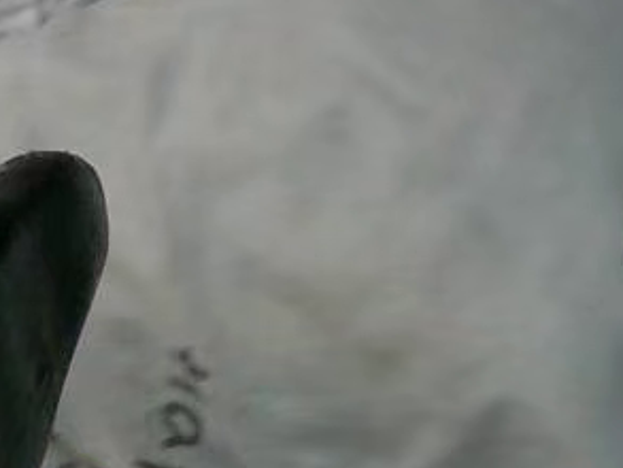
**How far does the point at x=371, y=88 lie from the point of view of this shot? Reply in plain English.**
The depth is 26.4 cm.

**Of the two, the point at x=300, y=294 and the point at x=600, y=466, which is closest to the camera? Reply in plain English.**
I'd say the point at x=600, y=466.

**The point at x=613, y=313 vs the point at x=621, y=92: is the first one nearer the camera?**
yes

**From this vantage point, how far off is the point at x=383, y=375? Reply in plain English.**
23.0 cm.

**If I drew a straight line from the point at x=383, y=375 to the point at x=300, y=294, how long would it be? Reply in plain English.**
Around 3.2 cm.

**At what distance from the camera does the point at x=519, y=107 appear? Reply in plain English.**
It's 25.4 cm away.

